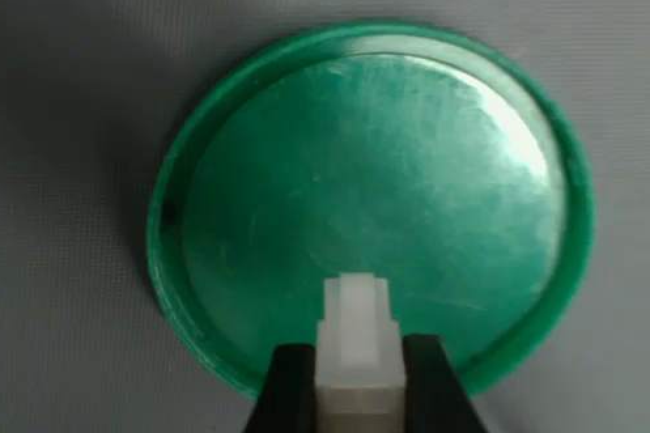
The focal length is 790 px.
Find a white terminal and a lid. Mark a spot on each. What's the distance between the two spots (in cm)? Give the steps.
White terminal: pixel (360, 366), depth ~ 10.5 cm
Lid: pixel (389, 149), depth ~ 14.9 cm
Difference across the image ~ 3.2 cm
Depth difference = 14.9 - 10.5 = 4.4 cm
Distance = sqrt(difference across the image**2 + depth difference**2) = sqrt(3.2**2 + 4.4**2) = 5.4 cm
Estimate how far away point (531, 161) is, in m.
0.152
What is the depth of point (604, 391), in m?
0.184
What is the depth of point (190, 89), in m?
0.145
